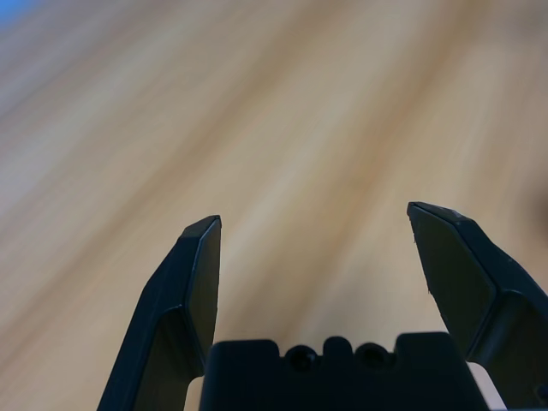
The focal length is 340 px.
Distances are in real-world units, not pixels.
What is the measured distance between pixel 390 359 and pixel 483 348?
0.140ft

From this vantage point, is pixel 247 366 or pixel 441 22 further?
pixel 441 22

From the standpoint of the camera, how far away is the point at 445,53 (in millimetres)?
371

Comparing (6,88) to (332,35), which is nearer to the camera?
(332,35)

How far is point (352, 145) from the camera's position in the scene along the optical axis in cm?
33.0

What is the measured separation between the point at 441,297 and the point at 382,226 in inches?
7.02

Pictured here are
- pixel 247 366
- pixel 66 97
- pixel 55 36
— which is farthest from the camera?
pixel 55 36

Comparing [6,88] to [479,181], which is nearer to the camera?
[479,181]

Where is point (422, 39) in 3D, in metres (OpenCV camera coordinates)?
(0.172, -0.195, 0.391)

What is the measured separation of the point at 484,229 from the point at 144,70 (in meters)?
0.445

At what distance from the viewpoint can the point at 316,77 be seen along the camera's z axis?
0.396 m

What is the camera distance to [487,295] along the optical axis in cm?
7.9

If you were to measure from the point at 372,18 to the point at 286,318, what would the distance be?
1.292ft

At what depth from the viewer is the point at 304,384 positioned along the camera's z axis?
56mm

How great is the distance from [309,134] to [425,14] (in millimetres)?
233

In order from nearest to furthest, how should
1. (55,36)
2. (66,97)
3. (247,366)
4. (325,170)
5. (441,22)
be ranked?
(247,366)
(325,170)
(441,22)
(66,97)
(55,36)

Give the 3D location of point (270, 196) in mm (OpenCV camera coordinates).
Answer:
(-4, -10, 314)

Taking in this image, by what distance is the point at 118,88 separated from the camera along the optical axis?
0.450 m

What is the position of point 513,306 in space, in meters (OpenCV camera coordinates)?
(0.054, 0.023, 0.076)

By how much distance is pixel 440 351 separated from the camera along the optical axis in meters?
0.061

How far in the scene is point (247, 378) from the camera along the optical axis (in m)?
0.059

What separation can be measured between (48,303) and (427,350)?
1.053ft

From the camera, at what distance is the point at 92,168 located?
1.230 feet
